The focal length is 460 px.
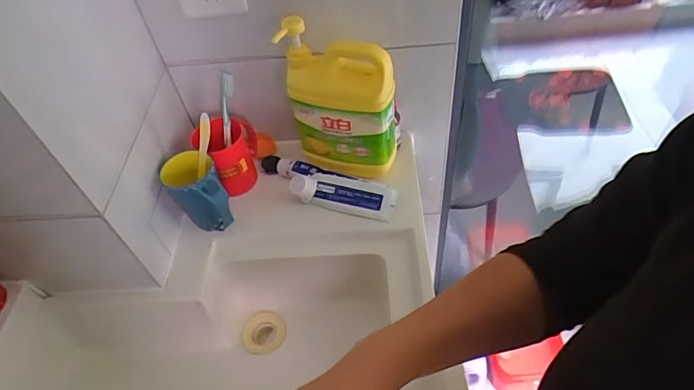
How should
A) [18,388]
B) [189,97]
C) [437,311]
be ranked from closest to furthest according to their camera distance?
[437,311], [18,388], [189,97]

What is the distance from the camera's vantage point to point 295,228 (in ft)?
2.332

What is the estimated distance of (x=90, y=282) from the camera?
2.125 feet

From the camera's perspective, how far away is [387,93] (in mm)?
618

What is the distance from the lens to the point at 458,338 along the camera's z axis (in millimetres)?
408

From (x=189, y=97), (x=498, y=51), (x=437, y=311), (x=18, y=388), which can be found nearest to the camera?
(x=437, y=311)

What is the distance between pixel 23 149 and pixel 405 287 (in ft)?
1.621

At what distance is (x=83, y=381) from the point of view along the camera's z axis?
2.165 ft

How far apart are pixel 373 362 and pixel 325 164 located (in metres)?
0.415

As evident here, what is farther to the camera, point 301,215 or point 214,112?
point 214,112

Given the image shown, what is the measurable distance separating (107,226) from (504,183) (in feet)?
6.214

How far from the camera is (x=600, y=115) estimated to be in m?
2.071

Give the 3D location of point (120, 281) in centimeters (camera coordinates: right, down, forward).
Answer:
(-31.7, 12.2, 64.8)

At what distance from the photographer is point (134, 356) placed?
0.696m

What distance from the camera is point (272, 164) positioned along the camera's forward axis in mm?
793

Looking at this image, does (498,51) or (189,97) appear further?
(498,51)

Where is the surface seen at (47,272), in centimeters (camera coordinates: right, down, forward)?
(-40.5, 10.5, 62.7)

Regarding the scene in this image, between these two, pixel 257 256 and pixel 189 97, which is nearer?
pixel 257 256

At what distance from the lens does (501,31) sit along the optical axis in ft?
8.372

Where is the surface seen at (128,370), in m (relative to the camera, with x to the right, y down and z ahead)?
(-0.326, 0.261, 0.691)

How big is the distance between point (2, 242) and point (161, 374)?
291mm

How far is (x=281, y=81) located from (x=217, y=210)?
0.773ft

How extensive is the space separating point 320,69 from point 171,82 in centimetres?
26.7
